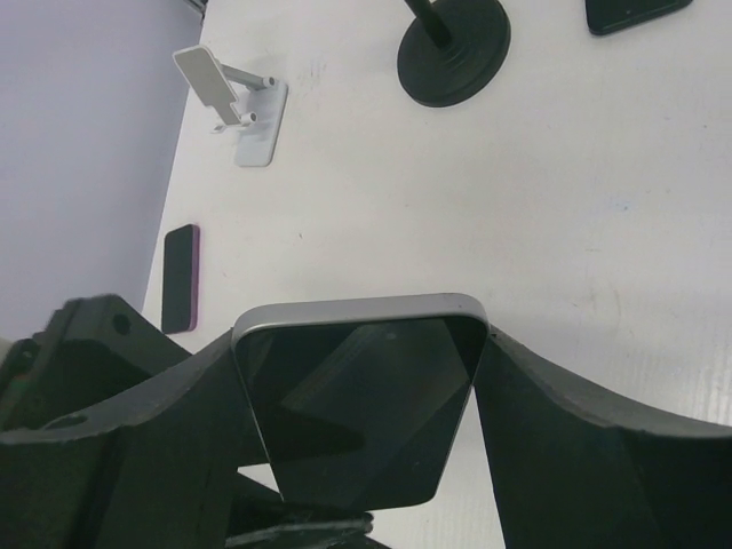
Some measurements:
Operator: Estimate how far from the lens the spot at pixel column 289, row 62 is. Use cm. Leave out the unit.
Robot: 56.5
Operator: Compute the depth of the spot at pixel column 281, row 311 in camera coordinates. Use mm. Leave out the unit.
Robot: 121
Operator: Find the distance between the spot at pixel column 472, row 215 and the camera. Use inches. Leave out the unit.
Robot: 15.4
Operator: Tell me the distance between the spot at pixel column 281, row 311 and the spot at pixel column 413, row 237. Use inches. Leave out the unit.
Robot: 12.2
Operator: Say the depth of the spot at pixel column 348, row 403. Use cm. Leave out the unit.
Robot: 14.0
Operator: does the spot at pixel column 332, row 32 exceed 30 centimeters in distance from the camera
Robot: yes
